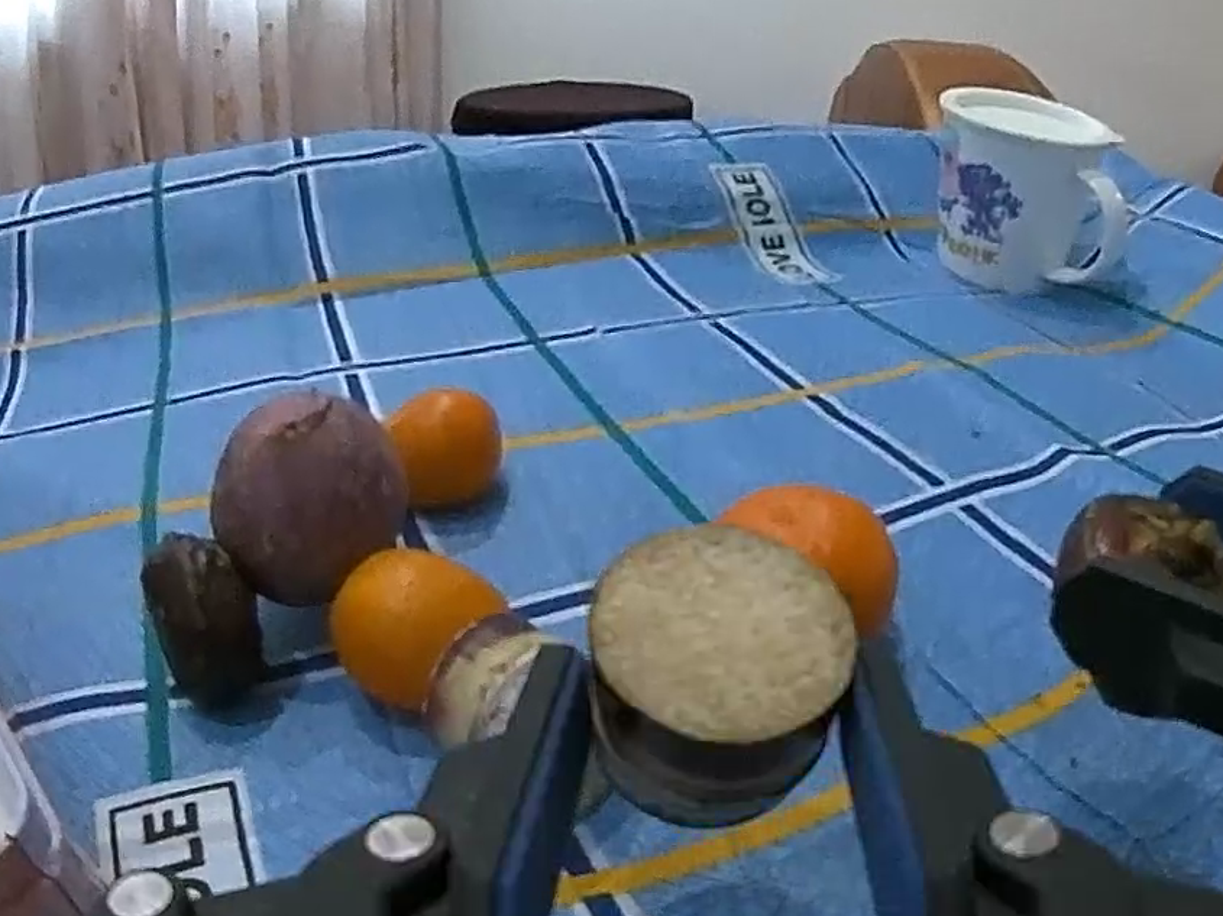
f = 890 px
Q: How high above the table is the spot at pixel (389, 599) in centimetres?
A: It's 2.8 cm up.
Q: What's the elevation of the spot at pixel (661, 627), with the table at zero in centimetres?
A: Its height is 7.0 cm.
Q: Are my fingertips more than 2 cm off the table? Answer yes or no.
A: yes
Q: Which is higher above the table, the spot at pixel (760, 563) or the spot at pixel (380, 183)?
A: The spot at pixel (760, 563) is higher.
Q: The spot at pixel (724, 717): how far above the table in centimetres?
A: It's 6.6 cm up.
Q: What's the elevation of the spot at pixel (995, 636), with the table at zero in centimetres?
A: It's 0.0 cm up.
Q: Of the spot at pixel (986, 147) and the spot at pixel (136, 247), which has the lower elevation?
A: The spot at pixel (136, 247) is lower.
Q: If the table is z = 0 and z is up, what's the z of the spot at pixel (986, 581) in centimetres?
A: It's 0.0 cm up.
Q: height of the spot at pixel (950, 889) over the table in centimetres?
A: It's 7.4 cm up.
